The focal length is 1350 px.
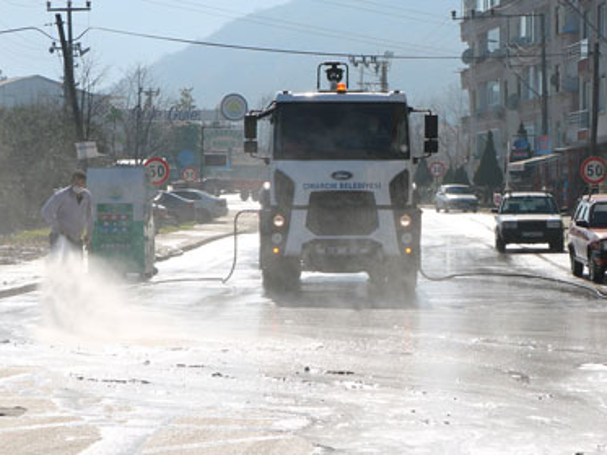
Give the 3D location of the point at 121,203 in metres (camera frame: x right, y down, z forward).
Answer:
(-3.21, -0.42, 24.11)

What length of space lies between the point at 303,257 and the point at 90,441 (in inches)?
471

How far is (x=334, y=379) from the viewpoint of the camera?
34.0 ft

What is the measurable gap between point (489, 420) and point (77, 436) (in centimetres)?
254

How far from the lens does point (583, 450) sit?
24.5 ft

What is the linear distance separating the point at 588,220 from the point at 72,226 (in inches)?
416

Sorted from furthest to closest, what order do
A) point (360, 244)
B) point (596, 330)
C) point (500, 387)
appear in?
point (360, 244), point (596, 330), point (500, 387)

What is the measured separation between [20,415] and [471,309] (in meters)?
9.48

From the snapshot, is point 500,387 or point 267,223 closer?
point 500,387

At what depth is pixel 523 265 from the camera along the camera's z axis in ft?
93.2

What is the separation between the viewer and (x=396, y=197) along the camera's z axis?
1952 centimetres

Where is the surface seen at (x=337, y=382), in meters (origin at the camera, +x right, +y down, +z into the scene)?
(0.26, 1.17, 10.19)

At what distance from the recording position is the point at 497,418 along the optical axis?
855cm

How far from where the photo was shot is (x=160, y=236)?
146 ft

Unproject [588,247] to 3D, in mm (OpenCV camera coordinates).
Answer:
(4911, 352, 23067)

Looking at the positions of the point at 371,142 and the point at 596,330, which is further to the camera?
the point at 371,142

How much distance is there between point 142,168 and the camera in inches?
946

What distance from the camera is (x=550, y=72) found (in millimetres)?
77654

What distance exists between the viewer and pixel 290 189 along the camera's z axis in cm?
1967

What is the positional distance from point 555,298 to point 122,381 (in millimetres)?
10488

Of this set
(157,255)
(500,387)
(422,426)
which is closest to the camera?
(422,426)

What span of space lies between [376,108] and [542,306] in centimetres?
391

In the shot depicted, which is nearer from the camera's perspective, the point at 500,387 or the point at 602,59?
the point at 500,387
